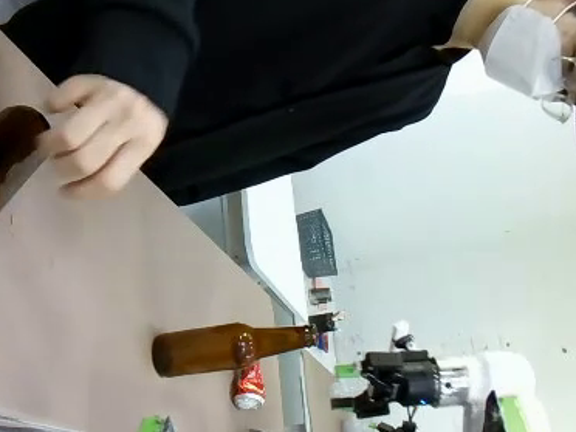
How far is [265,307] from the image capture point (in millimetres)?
1212

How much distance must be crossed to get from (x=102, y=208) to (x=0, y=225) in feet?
0.605

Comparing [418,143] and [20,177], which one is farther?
[418,143]

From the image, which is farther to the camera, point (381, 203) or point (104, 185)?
point (381, 203)

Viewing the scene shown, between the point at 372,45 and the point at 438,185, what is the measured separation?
8.909 feet

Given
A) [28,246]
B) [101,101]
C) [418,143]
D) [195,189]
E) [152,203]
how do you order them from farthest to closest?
1. [418,143]
2. [195,189]
3. [152,203]
4. [28,246]
5. [101,101]

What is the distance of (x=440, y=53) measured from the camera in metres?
0.696

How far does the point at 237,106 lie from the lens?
27.00 inches

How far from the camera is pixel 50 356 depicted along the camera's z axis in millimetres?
437

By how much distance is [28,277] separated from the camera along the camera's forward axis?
434mm

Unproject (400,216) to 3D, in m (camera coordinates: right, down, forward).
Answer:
(0.716, -0.007, 3.531)

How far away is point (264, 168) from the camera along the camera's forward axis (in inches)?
31.48

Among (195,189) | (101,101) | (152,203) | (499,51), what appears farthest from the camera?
(195,189)

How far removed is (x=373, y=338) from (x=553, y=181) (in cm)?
158.6

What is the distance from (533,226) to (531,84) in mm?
3280

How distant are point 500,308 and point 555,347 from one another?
45.8 centimetres

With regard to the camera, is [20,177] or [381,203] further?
[381,203]

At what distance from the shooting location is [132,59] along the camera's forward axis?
0.410m

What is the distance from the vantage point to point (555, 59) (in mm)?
642

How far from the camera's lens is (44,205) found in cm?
48.0

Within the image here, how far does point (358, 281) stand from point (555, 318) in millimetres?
1406

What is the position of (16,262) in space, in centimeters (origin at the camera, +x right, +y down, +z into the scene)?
(-22.2, 3.5, 42.2)

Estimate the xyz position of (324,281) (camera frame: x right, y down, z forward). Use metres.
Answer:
(0.158, 0.275, 2.385)
